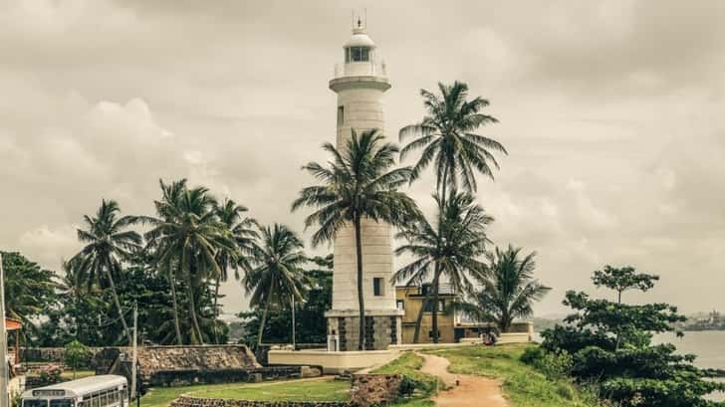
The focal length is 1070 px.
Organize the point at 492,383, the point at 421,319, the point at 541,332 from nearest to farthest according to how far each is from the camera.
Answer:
the point at 492,383, the point at 541,332, the point at 421,319

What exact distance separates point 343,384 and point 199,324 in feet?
95.7

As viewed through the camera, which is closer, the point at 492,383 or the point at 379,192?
the point at 492,383

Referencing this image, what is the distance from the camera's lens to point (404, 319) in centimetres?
7344

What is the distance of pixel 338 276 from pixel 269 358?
6.33 meters

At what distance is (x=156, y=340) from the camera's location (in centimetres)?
7906

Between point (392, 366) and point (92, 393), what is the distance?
567 inches

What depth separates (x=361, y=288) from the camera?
60.4 meters

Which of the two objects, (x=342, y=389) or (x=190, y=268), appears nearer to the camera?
(x=342, y=389)

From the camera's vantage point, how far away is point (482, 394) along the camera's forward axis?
154ft

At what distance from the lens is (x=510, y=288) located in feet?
241

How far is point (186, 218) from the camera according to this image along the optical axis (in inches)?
2793

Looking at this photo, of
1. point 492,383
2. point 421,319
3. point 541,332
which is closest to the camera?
point 492,383

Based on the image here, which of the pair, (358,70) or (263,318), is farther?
(263,318)

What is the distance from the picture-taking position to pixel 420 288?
74.8 meters

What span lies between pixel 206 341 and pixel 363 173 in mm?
24957

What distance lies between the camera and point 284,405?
1810 inches

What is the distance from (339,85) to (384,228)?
911cm

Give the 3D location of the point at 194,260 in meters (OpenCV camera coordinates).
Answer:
(-11.26, 3.81, 71.75)

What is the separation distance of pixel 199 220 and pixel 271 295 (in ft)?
24.8

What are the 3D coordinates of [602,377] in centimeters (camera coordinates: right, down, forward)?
(1254, 912, 5597)

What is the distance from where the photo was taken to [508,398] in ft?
151

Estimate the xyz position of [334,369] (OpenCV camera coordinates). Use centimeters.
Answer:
(-153, 896, 5762)
